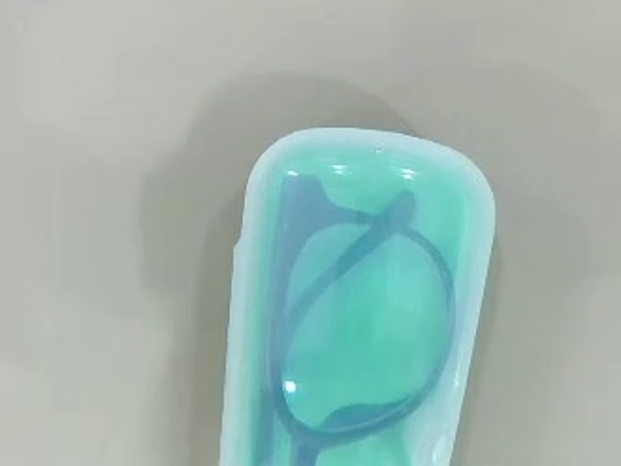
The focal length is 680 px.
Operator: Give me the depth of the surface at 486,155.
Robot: Approx. 18.4 cm.
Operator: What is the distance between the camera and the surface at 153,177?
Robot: Approx. 18.5 cm.
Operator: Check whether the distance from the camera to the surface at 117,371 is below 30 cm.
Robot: Yes.
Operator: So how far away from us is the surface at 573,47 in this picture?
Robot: Approx. 17.9 cm.
